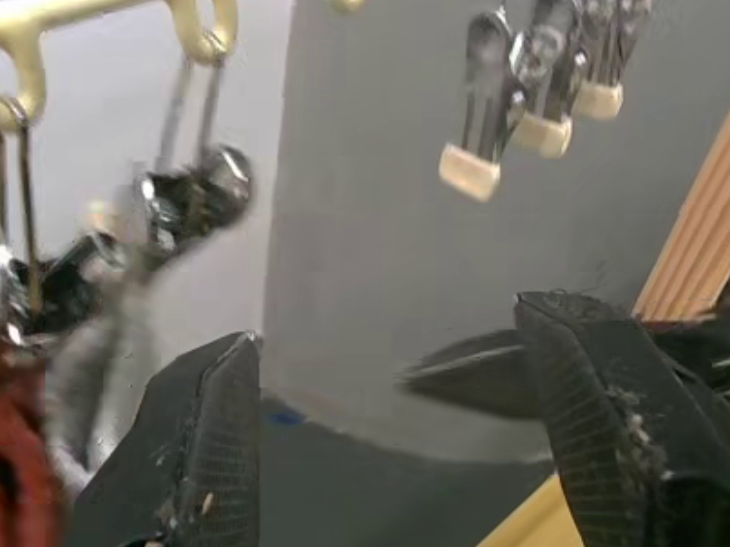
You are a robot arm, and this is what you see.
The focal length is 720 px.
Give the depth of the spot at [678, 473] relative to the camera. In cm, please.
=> 6.5
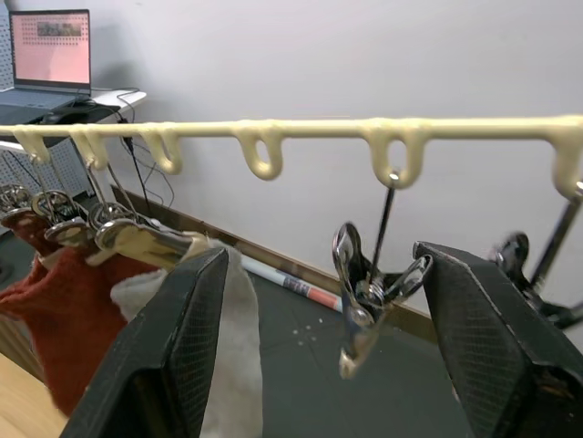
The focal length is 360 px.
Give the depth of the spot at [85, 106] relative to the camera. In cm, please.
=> 99.4
